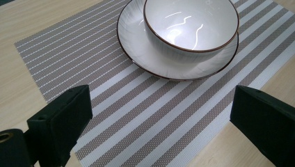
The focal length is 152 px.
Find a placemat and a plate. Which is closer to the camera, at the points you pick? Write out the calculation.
Placemat: at (146, 117), depth ≈ 20.0 cm
Plate: at (139, 52), depth ≈ 23.1 cm
Comparison: 20.0 < 23.1
Closer: placemat
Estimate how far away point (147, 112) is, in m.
0.20
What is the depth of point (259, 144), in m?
0.07
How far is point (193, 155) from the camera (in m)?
0.18
